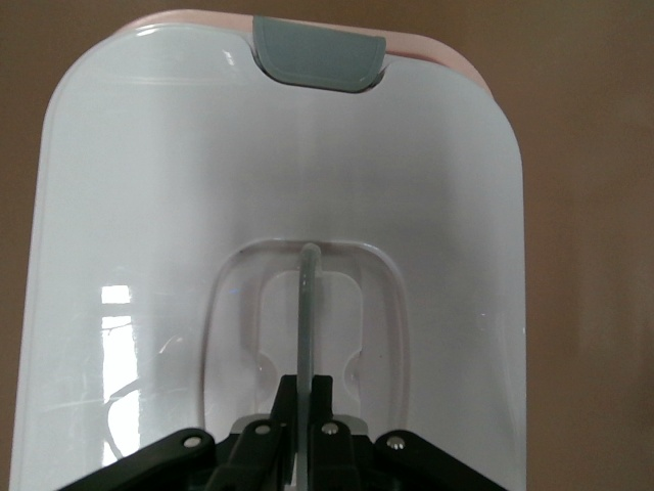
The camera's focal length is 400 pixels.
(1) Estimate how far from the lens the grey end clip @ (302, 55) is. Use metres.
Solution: It's roughly 0.194 m from the lens.
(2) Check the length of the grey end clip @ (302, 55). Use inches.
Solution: 2.4 in end to end.
